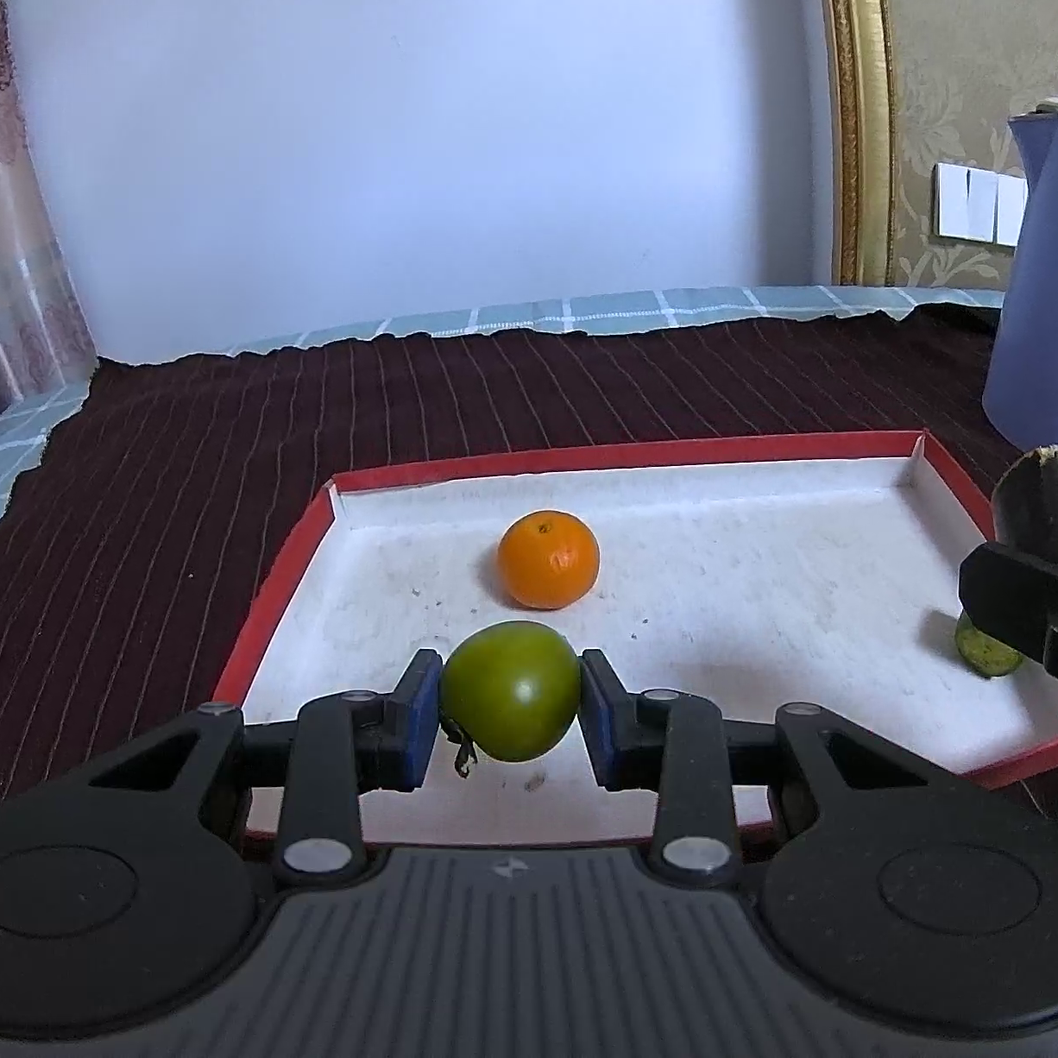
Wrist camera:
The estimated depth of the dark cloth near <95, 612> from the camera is 30.4 cm.
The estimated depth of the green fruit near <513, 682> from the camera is 13.2 cm.
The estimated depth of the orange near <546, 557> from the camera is 25.8 cm.
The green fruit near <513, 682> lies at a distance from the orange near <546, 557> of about 12.8 cm.
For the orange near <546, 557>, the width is 4.1 cm.
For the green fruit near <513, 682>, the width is 3.0 cm.
